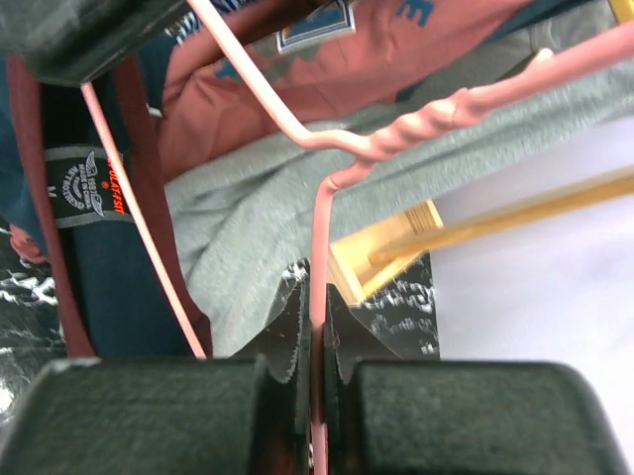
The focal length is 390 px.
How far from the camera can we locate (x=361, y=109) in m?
0.386

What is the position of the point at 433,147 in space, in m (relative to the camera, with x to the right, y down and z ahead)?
(0.100, -0.084, 0.345)

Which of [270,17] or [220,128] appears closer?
[270,17]

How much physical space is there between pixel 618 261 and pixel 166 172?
1.660 feet

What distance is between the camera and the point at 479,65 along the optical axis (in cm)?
35.4

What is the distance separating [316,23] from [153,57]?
0.149 meters

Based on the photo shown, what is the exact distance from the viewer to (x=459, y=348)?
59.9 cm

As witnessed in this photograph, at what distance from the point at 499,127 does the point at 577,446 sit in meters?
0.328

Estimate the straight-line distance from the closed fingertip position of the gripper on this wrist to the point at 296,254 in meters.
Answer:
0.323

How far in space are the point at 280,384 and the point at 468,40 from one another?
297 mm

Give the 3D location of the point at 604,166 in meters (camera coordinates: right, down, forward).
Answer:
(0.351, -0.093, 0.474)

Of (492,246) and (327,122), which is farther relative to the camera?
(492,246)

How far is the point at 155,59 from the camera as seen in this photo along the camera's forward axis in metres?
0.339

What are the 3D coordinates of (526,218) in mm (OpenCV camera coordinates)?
(213, -24, 400)

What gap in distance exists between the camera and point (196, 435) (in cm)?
3.0

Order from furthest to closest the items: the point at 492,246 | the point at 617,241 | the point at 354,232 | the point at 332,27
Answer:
the point at 492,246 → the point at 617,241 → the point at 354,232 → the point at 332,27

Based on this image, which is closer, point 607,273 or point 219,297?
point 219,297

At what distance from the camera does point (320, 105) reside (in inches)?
14.35

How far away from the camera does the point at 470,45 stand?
0.896 ft

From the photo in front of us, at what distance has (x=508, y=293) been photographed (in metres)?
0.548

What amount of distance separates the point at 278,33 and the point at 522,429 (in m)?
0.345

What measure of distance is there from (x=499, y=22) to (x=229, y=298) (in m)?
0.328

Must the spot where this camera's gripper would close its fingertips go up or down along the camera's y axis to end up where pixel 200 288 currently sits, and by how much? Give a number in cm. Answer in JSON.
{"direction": "down", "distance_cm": 2.5}

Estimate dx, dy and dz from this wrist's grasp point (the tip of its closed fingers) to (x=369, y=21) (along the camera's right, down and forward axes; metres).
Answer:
(0.037, -0.181, 0.133)

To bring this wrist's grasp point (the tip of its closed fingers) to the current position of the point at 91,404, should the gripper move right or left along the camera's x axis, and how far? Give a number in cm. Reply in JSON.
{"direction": "left", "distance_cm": 1.7}

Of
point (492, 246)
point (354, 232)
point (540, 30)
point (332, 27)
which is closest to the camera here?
point (332, 27)

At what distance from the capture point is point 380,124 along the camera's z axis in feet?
1.255
